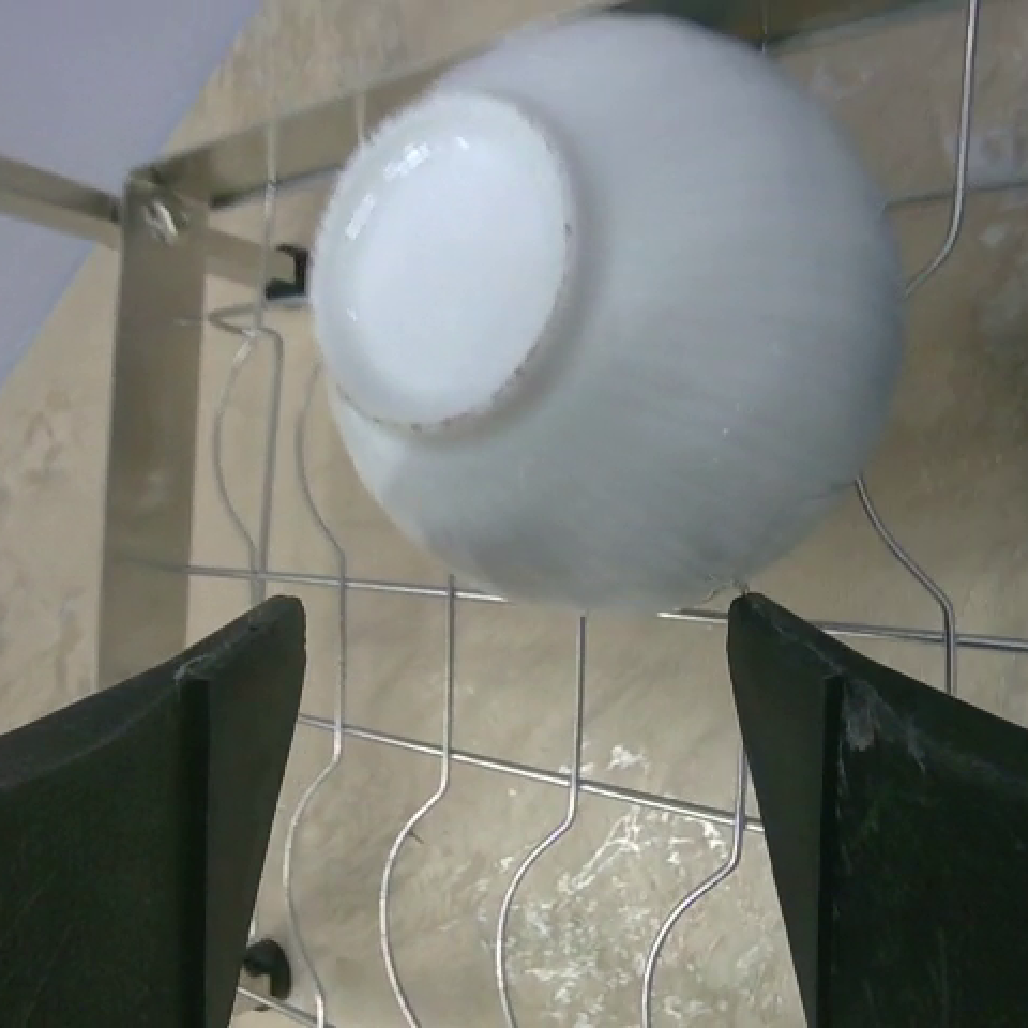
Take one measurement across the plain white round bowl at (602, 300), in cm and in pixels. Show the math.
Physical size ≈ 9.1 cm
Edges: (439, 82), (777, 555)
Size in pixels = √((777 − 439)² + (555 − 82)²) = 581 px
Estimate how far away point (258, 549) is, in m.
0.325
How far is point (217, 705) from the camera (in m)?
0.107
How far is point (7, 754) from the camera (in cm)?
8.1
